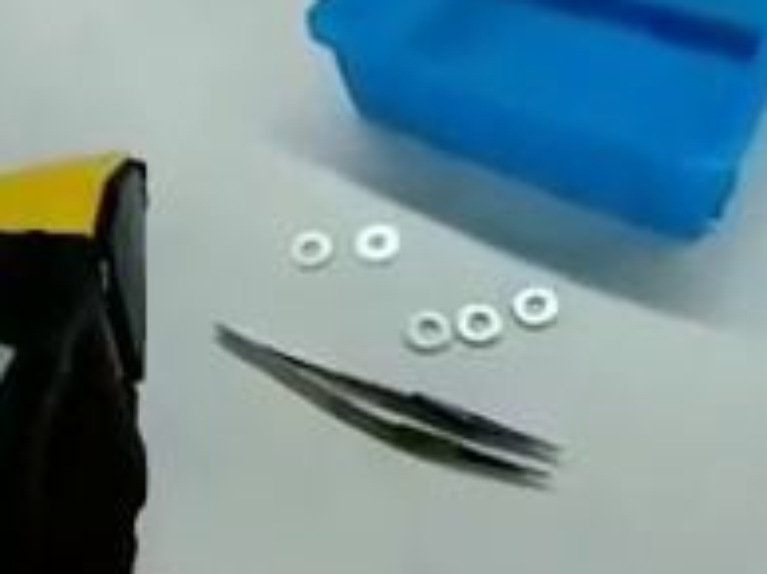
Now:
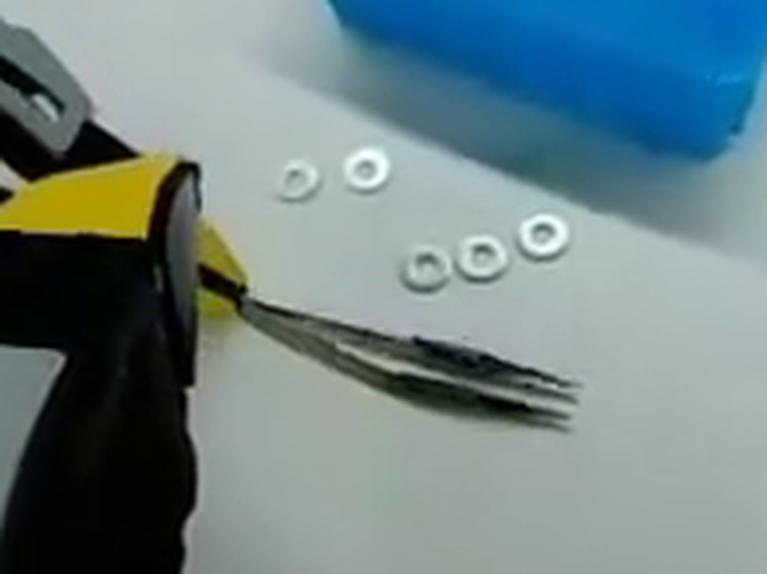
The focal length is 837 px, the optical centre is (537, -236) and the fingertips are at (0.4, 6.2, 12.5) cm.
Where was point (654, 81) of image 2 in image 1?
[644, 168]
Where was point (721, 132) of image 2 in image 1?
[704, 216]
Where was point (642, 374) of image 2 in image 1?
[624, 434]
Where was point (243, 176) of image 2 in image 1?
[261, 244]
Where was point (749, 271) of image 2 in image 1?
[730, 340]
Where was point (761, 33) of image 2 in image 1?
[743, 127]
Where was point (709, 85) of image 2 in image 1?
[695, 173]
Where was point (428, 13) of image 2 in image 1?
[440, 104]
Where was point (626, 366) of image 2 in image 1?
[609, 426]
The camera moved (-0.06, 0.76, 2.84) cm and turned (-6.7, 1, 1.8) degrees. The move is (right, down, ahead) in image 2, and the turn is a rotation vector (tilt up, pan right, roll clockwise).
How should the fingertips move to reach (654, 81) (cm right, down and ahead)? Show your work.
Match in image 1: (644, 168)
Lens distortion: too large to triangulate
Depth by eye ≈ 22.3 cm
Right of the camera ≈ 3.3 cm
Down from the camera ≈ 8.9 cm
From the fingertips = (right, down, depth) - fingertips = (3.3, 8.9, 22.3) - (0.4, 6.2, 12.5) = (2.9, 2.7, 9.8) cm
Would the fingertips close on that exact spot? no
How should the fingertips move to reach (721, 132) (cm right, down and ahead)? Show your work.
Match in image 1: (704, 216)
Lens distortion: too large to triangulate
Depth by eye ≈ 22.7 cm
Right of the camera ≈ 5.4 cm
Down from the camera ≈ 10.9 cm
From the fingertips = (right, down, depth) - fingertips = (5.4, 10.9, 22.7) - (0.4, 6.2, 12.5) = (5.0, 4.7, 10.2) cm
Would the fingertips close on that exact spot? no
